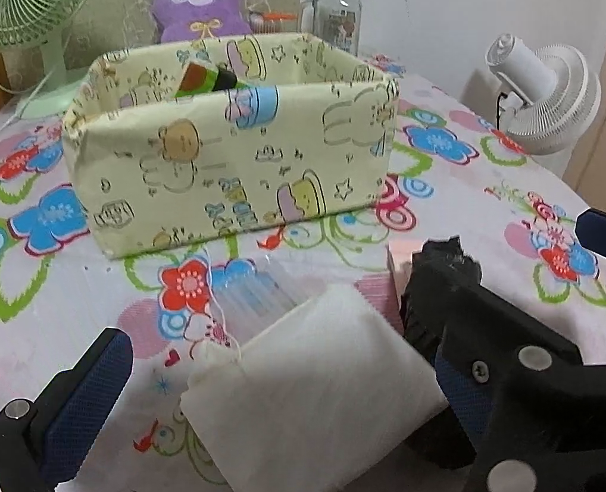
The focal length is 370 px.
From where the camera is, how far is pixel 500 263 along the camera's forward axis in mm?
233

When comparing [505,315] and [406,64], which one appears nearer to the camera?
[505,315]

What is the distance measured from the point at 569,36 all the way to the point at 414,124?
945 millimetres

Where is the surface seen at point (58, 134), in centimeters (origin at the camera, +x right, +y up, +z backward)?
(-28.7, 12.9, -34.7)

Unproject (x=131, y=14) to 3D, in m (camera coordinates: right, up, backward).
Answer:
(-0.289, 0.394, -0.483)

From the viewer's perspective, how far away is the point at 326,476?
0.110 m

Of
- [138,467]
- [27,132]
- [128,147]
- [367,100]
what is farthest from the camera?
[27,132]

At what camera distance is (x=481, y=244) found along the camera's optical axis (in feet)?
0.807

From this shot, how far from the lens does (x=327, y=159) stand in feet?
0.717

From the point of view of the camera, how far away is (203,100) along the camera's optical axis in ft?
0.538

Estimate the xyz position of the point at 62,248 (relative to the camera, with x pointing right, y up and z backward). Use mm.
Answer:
(-168, -4, -217)

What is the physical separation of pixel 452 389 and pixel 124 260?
8.03 inches

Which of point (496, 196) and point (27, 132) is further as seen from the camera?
point (27, 132)

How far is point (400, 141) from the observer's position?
351 millimetres

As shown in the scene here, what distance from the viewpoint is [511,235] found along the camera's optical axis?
25.6 cm

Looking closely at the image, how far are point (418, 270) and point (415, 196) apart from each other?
0.653 ft

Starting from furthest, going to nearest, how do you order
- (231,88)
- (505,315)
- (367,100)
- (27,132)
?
(27,132), (231,88), (367,100), (505,315)

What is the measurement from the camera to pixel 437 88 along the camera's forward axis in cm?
49.9

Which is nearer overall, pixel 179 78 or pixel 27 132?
pixel 179 78

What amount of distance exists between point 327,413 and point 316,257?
120 millimetres

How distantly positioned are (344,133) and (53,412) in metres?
0.198

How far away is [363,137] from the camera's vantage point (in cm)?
21.8

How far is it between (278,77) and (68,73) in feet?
1.326
